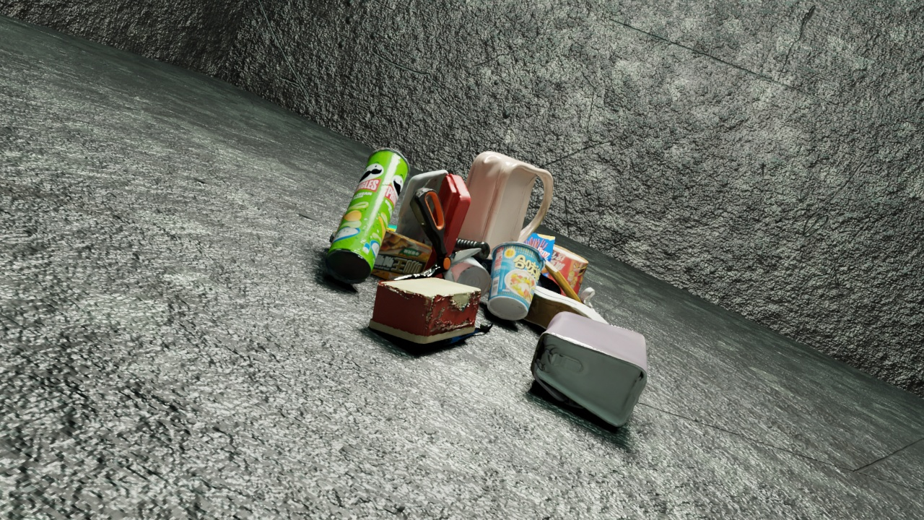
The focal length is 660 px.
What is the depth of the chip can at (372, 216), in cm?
101.5
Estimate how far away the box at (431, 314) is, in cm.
87.8
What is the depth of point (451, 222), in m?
1.058
